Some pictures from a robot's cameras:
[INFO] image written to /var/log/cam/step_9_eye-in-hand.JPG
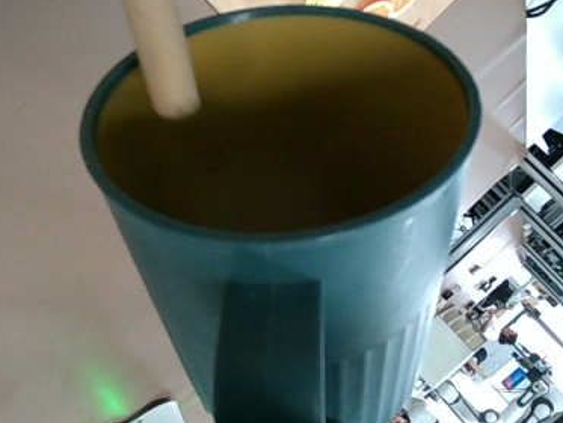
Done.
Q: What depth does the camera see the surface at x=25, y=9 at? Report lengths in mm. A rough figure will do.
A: 387
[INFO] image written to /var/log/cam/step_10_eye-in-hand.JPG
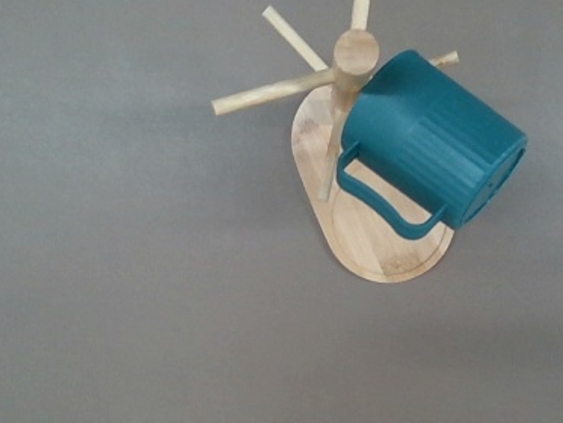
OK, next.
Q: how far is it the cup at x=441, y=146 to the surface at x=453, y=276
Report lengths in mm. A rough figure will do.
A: 289
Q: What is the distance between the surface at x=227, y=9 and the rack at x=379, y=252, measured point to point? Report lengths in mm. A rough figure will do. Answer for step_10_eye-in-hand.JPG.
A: 290
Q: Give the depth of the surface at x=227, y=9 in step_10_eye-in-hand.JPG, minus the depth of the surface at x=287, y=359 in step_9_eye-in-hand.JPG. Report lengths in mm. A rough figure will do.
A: 519
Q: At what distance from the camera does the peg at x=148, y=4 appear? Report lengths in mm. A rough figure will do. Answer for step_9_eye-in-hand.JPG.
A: 110
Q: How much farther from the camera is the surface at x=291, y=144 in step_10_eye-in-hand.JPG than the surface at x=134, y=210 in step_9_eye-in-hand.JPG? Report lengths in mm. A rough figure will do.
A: 498
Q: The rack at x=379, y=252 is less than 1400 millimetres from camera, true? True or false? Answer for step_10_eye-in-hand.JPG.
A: true
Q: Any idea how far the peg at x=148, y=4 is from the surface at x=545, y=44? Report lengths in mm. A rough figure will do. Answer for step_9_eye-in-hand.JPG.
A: 1095
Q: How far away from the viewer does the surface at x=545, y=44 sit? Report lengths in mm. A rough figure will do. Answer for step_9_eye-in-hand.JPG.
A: 1047
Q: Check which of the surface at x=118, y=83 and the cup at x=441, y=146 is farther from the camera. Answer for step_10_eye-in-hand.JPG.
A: surface at x=118, y=83
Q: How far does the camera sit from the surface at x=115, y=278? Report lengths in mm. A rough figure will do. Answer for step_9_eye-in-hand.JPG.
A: 696
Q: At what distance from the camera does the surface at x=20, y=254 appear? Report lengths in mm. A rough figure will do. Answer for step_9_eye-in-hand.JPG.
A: 555
